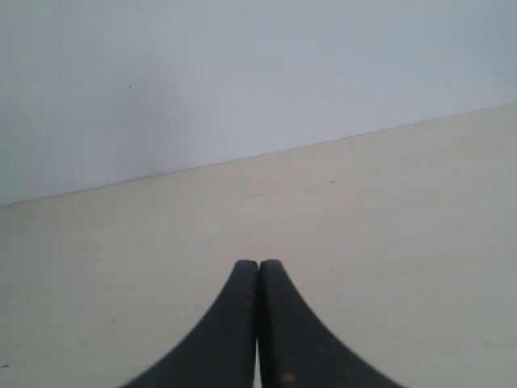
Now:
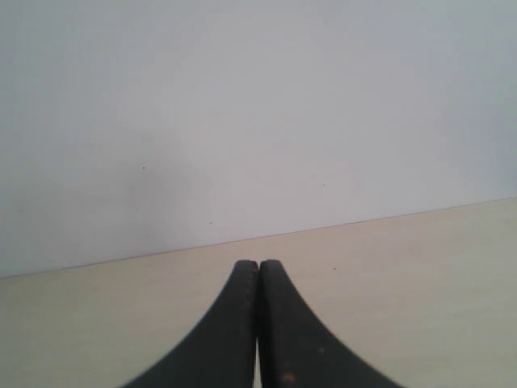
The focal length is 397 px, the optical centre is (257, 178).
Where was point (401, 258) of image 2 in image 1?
[401, 169]
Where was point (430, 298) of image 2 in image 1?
[429, 206]
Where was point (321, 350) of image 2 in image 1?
on the gripper
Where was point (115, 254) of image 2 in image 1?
[112, 179]
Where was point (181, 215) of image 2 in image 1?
[175, 137]
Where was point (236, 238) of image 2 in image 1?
[233, 159]
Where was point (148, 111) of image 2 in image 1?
[128, 24]
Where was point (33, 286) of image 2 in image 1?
[34, 213]
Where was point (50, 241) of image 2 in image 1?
[45, 169]
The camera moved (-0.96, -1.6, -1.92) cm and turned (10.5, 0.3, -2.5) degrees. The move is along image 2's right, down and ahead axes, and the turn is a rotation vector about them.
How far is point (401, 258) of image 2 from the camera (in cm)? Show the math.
In image 1: (401, 169)
Lens distortion: small
Without the rotation = (401, 169) rotated by (-10.5, -0.3, 2.5) degrees = (399, 249)
Disparity in y = 249 - 258 = -9 px, too small to triangulate
Depth by eye ~ 57.6 cm
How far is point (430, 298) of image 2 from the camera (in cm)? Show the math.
In image 1: (429, 206)
Lens distortion: small
Without the rotation = (429, 206) rotated by (-10.5, -0.3, 2.5) degrees = (429, 289)
Disparity in y = 289 - 298 = -9 px, too small to triangulate
Depth by eye ~ 48.2 cm
